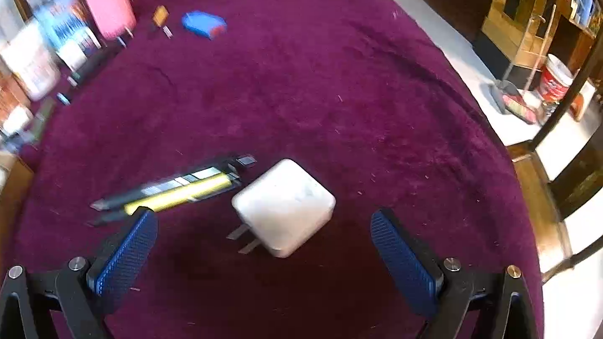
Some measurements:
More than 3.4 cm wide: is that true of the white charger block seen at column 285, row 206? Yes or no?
Yes.
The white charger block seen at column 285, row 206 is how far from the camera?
5.6 in.
